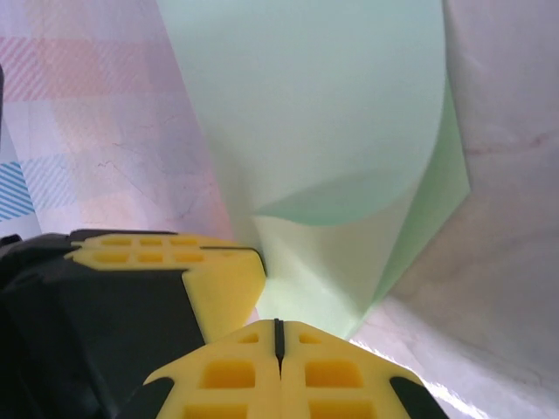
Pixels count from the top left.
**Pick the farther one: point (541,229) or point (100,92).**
Point (100,92).

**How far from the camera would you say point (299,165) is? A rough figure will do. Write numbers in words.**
Eleven centimetres.

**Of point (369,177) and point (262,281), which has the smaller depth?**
Point (369,177).

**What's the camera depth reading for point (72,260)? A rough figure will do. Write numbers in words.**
Ten centimetres.

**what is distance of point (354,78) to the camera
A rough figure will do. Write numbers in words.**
Nine centimetres.

